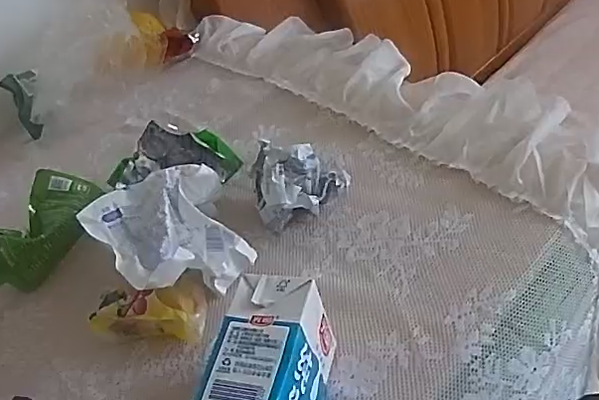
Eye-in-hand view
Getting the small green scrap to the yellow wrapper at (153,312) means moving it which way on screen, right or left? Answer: Right
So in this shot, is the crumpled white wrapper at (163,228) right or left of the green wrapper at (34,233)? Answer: Right
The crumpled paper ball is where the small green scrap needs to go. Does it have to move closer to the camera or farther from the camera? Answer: Closer
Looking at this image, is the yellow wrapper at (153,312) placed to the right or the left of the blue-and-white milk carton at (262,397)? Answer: Left
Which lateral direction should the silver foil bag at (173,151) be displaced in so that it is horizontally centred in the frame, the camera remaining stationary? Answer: Right
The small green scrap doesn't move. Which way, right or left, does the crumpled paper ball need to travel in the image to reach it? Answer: Left
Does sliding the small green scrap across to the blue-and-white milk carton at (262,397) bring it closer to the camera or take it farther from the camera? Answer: Closer
